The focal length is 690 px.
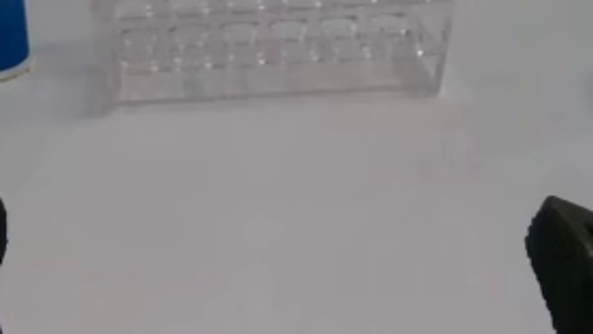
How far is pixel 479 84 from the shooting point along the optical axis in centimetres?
51.9

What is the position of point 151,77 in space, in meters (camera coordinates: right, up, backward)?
(-0.101, 0.062, -0.479)

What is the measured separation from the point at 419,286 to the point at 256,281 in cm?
8.1

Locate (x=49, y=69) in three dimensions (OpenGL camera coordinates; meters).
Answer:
(-0.192, 0.076, -0.524)

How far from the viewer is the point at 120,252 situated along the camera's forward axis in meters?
0.357

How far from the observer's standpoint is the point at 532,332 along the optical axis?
12.84 inches

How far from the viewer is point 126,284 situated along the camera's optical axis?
33.7 centimetres

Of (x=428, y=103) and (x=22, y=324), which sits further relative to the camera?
(x=428, y=103)

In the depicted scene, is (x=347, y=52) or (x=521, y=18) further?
(x=521, y=18)

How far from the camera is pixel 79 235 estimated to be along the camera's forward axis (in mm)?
367

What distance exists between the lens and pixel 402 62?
50.3 centimetres

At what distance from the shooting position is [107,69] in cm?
46.7

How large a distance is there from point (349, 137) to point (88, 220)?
177 mm

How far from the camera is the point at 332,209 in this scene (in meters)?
0.395

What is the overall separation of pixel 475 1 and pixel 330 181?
1.002 ft

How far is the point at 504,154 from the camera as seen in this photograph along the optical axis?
1.465 ft

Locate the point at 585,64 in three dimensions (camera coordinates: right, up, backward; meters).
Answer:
(0.210, 0.073, -0.548)

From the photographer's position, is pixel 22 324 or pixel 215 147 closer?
pixel 22 324

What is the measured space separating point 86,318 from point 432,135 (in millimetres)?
254

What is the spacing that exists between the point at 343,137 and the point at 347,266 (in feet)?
0.401

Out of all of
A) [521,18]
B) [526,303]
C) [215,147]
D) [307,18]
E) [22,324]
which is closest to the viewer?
[22,324]

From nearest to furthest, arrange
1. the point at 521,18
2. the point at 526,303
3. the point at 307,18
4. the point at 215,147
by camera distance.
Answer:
the point at 526,303
the point at 215,147
the point at 307,18
the point at 521,18

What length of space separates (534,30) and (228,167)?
0.307m
